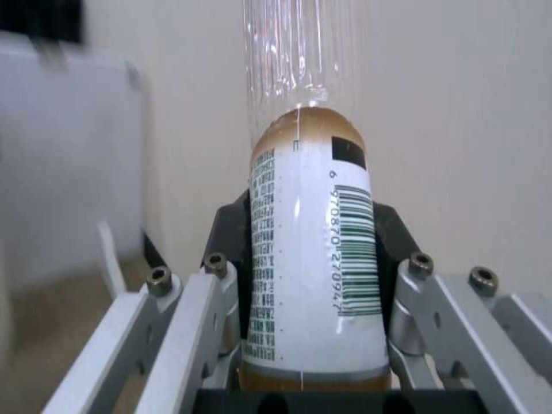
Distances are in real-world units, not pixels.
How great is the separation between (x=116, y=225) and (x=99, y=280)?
0.394ft

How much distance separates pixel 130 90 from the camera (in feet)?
2.062

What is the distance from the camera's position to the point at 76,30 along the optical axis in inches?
35.56

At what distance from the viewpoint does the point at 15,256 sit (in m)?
0.572

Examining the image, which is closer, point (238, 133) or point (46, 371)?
point (238, 133)

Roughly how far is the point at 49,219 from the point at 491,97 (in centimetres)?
76.3

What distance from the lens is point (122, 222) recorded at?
0.708m

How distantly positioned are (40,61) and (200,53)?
309 mm

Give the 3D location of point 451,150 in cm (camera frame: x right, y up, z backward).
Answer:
(14.7, 3.5, -23.4)

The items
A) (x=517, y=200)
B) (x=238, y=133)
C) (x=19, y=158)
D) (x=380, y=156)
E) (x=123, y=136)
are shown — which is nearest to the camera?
(x=517, y=200)

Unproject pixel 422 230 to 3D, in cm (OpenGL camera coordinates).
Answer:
(13.7, -1.8, -26.2)

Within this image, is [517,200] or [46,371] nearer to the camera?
[517,200]

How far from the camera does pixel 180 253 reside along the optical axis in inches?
26.81

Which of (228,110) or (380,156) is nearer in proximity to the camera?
(380,156)

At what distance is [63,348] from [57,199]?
0.240 metres

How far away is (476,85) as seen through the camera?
216 millimetres

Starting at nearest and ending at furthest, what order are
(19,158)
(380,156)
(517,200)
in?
(517,200) < (380,156) < (19,158)

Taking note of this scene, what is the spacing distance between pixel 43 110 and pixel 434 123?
2.173ft

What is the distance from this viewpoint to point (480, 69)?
21.2 cm

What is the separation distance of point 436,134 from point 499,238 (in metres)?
0.080

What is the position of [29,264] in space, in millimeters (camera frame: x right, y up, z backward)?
(-534, -96, -592)

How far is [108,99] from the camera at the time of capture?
0.604 metres

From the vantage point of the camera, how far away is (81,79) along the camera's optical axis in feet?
1.840
